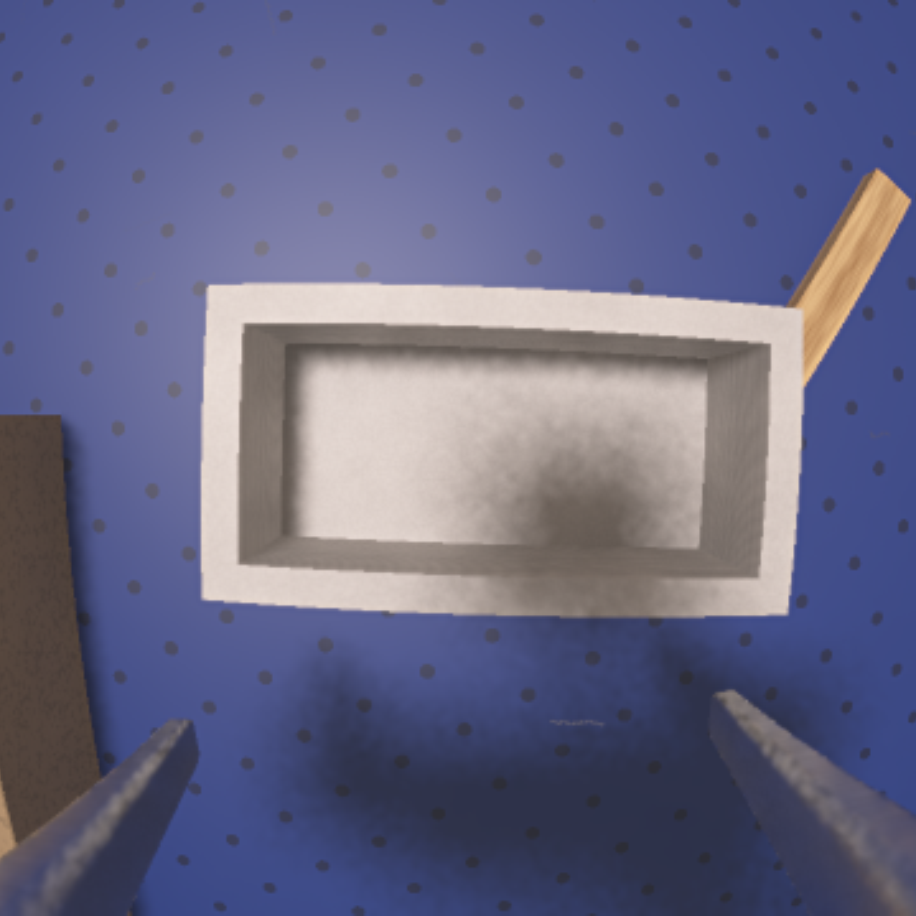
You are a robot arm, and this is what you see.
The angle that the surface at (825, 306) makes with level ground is 0°.
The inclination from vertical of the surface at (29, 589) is 0°.
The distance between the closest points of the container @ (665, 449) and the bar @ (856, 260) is 7 millimetres.
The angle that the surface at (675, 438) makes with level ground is 0°.
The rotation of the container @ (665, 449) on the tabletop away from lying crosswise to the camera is 2°.
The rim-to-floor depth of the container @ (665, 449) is 37 millimetres.
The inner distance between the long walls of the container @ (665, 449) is 45 millimetres.
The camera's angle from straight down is 3°.
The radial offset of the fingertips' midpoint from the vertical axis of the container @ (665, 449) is 43 millimetres.
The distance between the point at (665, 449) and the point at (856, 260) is 73 millimetres.
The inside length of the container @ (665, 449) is 100 millimetres.
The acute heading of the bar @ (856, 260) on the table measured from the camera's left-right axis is 54°.
